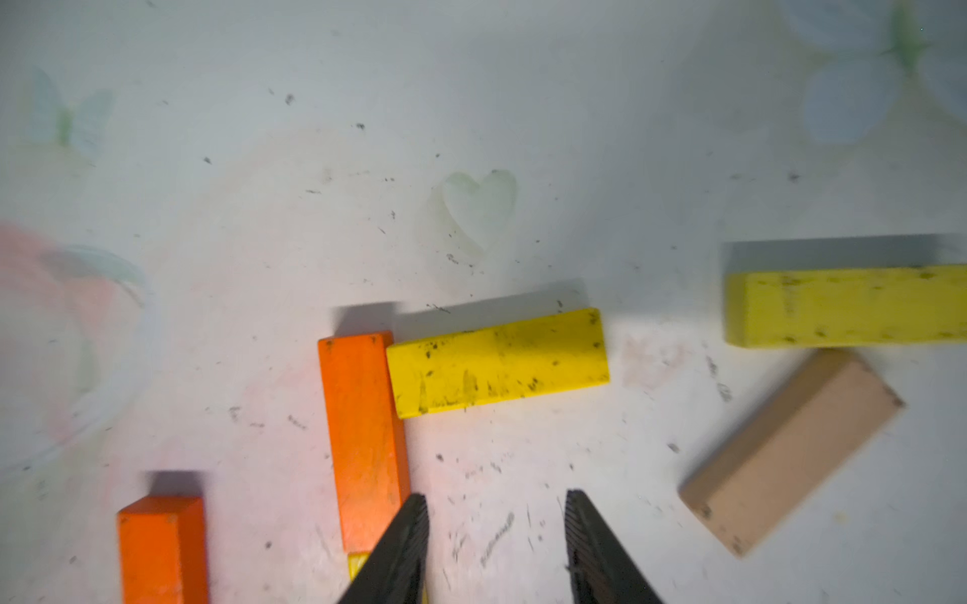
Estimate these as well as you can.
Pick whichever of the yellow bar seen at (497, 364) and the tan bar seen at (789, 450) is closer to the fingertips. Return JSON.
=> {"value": "yellow bar"}
